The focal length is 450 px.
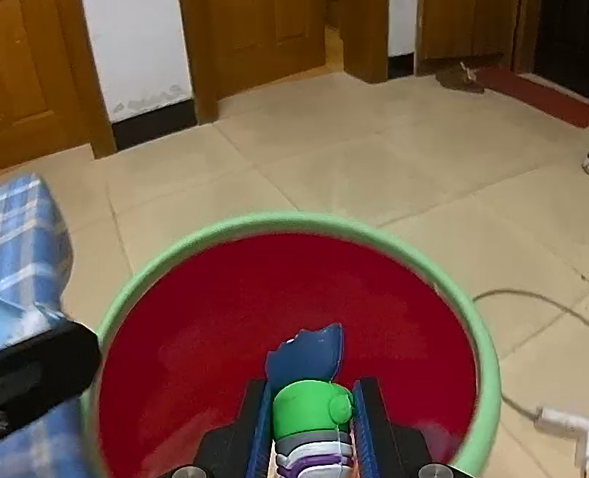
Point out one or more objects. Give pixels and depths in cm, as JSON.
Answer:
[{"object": "white power strip", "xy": [581, 425], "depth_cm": 62.1}]

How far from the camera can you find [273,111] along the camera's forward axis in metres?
1.852

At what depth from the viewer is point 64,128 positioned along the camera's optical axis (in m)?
1.714

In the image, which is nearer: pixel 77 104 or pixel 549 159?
pixel 549 159

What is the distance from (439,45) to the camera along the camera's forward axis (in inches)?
83.45

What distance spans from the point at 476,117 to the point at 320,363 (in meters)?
1.877

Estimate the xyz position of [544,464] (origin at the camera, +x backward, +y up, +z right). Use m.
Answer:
(-0.618, -0.385, 0.433)

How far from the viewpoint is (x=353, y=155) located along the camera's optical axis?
4.938 ft

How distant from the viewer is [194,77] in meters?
1.683

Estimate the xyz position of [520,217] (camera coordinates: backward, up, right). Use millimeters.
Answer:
(-1181, 73, 650)

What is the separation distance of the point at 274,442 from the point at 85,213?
4.682ft

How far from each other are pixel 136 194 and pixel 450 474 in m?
1.458

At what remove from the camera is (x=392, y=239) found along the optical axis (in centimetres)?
29.3

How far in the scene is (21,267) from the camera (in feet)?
0.943

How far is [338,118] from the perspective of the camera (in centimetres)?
176.6

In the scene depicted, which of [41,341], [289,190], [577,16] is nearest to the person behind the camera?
[41,341]

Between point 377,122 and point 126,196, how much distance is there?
98.5cm

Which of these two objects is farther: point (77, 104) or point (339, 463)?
point (77, 104)
